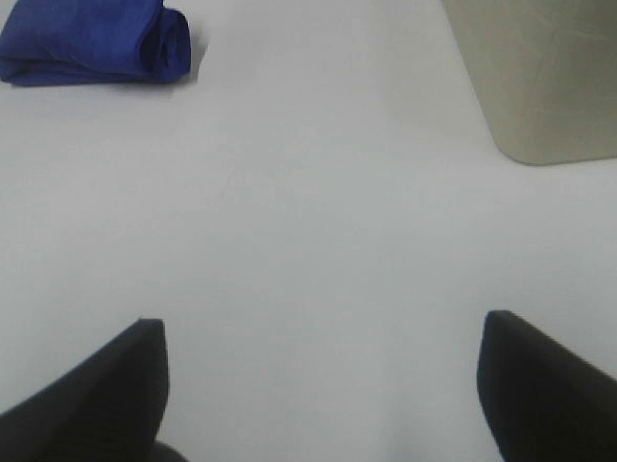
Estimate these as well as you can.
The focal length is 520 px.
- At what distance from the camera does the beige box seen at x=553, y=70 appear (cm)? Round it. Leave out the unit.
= 33
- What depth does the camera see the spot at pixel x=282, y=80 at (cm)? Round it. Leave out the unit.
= 49
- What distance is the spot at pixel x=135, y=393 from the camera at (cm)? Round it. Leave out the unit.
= 10
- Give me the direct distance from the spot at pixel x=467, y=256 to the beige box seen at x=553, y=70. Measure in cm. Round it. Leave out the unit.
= 14
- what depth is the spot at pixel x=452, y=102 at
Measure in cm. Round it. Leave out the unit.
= 46
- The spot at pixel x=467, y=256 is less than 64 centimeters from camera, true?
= yes
